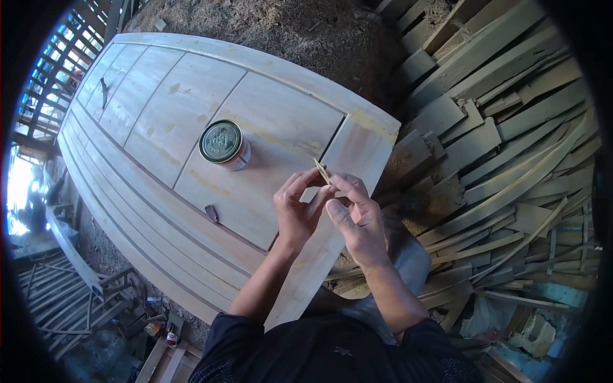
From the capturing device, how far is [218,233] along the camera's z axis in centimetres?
49.8

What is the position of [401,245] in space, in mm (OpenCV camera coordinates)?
(362, 192, 700)

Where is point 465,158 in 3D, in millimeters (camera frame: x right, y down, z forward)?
(877, -217, 825)

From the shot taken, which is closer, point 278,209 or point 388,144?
point 278,209

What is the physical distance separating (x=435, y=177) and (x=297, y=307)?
964 mm

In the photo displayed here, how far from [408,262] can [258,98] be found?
2.384 ft

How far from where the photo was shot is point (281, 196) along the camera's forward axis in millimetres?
313

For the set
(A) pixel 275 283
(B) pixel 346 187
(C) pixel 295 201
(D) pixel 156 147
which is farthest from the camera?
(D) pixel 156 147

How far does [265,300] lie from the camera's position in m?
0.347

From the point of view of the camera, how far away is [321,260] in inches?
20.67

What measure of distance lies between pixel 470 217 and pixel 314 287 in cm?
102.3

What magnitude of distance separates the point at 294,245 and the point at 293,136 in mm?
320

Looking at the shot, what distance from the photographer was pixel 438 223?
960 mm

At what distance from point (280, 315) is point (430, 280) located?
114.6cm

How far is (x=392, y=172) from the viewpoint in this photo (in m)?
0.965

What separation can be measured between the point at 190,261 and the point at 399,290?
0.552 meters

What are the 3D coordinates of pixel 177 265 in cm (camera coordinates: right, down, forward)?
(-41.0, 21.0, 48.1)

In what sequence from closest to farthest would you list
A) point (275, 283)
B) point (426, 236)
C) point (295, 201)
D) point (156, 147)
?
1. point (295, 201)
2. point (275, 283)
3. point (156, 147)
4. point (426, 236)

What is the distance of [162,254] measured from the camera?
47.2cm

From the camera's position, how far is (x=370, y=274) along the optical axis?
283mm

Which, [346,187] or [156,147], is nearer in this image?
[346,187]

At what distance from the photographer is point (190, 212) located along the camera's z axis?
48.8 cm
